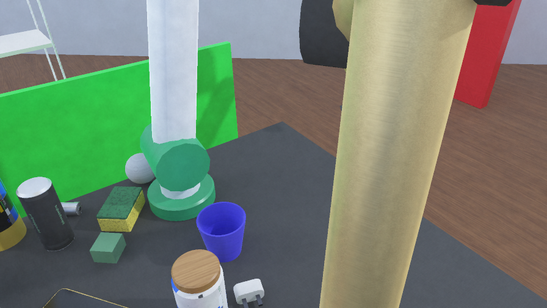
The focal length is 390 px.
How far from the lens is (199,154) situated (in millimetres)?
704

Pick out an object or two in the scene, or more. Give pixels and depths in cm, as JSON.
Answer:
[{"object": "charger", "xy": [249, 292], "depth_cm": 59.4}, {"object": "jar", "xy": [198, 280], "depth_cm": 49.8}, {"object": "block", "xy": [108, 247], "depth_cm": 66.5}, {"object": "sponge", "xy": [121, 209], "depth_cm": 72.9}]

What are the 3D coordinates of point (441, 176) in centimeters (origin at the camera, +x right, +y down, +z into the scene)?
(99.0, 13.1, 228.6)

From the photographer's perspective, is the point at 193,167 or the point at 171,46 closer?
the point at 171,46

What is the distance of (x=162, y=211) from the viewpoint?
0.74 m

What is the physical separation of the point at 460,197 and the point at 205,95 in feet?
5.23

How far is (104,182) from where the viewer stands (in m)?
1.16

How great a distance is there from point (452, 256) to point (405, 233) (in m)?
0.48

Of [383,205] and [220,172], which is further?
[220,172]

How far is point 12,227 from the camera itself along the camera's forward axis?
0.70 meters

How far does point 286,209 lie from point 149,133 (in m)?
0.30

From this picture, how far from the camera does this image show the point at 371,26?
0.693ft

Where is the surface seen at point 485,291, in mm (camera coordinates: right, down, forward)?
(336, 217, 616)

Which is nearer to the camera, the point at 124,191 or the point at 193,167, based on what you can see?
the point at 193,167

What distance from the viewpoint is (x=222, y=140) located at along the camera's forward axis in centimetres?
134.8

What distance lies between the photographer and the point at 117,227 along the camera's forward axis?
72.7cm

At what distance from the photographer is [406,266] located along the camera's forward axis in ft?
0.96

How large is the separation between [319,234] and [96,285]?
390 millimetres
